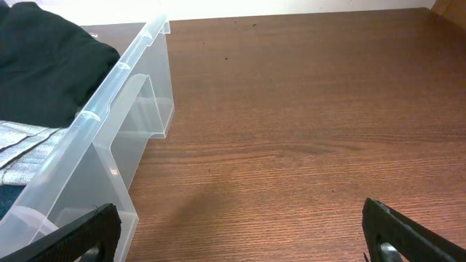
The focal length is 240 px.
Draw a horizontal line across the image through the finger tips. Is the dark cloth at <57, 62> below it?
No.

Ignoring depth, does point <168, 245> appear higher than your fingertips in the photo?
No.

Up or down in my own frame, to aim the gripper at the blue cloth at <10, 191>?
Shift down.

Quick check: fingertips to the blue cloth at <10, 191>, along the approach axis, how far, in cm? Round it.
Looks like 6cm.

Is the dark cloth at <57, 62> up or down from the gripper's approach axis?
Move up.

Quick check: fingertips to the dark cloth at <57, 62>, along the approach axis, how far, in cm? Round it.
Looks like 15cm.

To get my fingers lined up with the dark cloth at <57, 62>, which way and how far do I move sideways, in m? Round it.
Around 0.16m to the left.

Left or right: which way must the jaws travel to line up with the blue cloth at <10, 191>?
The answer is left.

